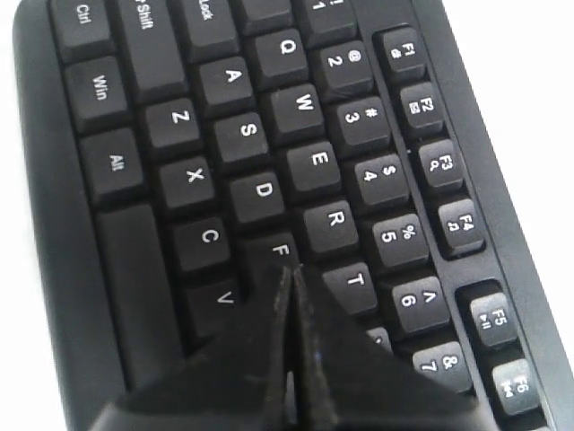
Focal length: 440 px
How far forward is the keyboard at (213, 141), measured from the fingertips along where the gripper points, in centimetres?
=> 3.1 cm forward.
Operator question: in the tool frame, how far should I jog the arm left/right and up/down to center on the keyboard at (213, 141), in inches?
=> Move the gripper 0.9 in to the left and 1.7 in up.
